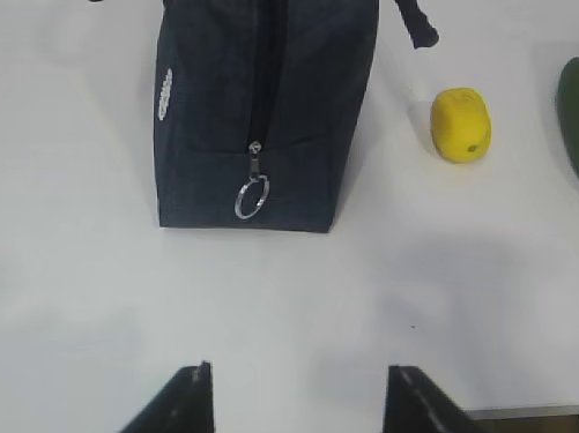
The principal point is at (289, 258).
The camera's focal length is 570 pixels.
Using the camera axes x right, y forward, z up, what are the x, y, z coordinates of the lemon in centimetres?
(14.2, 46.9, 11.1)

